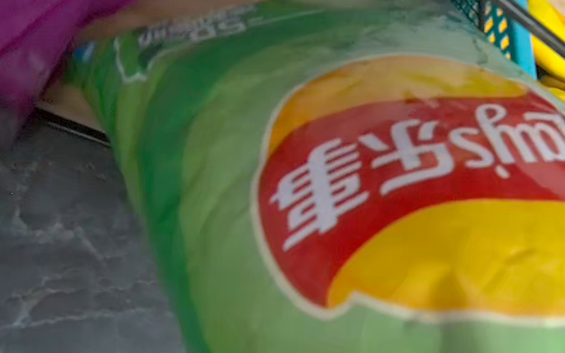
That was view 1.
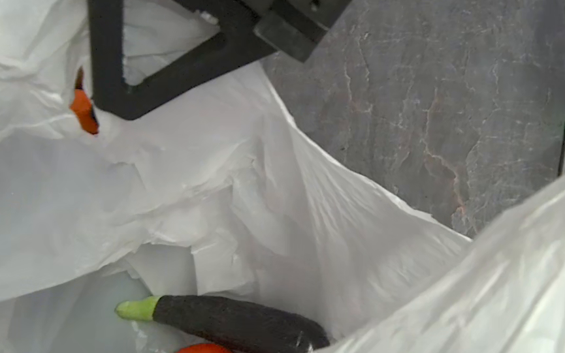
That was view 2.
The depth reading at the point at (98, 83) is 7 inches.
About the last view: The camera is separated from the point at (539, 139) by 16 inches.
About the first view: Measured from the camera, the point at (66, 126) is 8 inches away.
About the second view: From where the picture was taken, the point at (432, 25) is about 20 inches away.
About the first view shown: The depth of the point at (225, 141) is 4 inches.
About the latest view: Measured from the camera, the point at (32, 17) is 7 inches away.
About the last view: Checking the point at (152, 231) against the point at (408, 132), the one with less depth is the point at (152, 231).
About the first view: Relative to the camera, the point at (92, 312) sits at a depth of 8 inches.
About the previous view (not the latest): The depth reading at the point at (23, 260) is 7 inches.
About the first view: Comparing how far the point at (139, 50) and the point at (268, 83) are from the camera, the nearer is the point at (268, 83).
